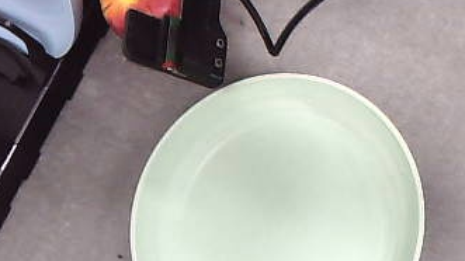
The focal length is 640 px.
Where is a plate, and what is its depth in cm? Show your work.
Position in the image: (277, 221)
Edges: (131, 226), (423, 226)
Size in pixels = 423 - 131 = 292 px
True size ≈ 19.8 cm
Distance = focal length * true size / size in pixels = 640 * 19.8 / 292 = 43.4 cm
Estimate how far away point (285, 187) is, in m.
0.435
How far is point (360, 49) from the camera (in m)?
0.441
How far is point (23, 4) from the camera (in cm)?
47.2
